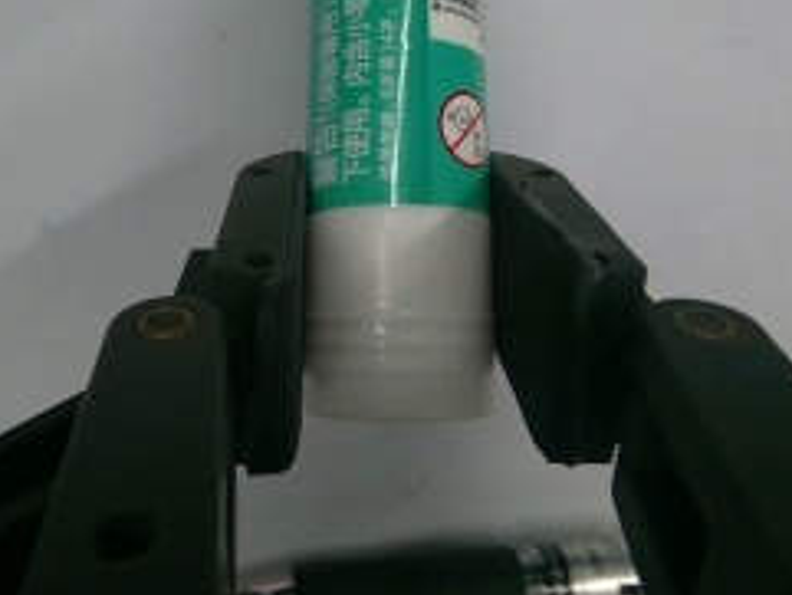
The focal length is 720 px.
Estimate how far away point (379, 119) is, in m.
0.093
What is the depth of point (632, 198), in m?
0.141
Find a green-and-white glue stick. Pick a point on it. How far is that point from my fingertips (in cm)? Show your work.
Where the fingertips would meet: pixel (408, 220), depth ≈ 11.2 cm
Green-and-white glue stick: pixel (399, 126), depth ≈ 9.2 cm
Ahead = object depth − fingertip depth = 9.2 − 11.2 = -2.0 cm
Right of the fingertips ≈ -0.3 cm
Down from the fingertips ≈ -1.2 cm
Distance = √(ahead² + right² + down²) = √((-2.0)² + (-0.3)² + (-1.2)²) = 2.4 cm
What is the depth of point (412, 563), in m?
0.120
